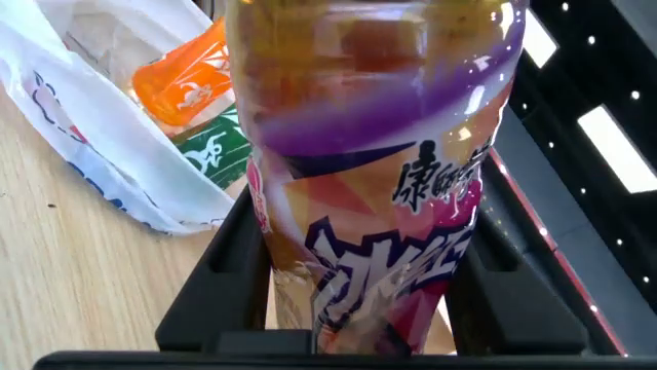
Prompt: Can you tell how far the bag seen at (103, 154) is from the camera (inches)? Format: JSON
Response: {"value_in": 9.2}

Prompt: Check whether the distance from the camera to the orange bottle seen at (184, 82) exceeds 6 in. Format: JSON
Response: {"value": true}

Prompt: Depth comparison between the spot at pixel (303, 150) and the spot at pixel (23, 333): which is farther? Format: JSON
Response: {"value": "spot at pixel (23, 333)"}

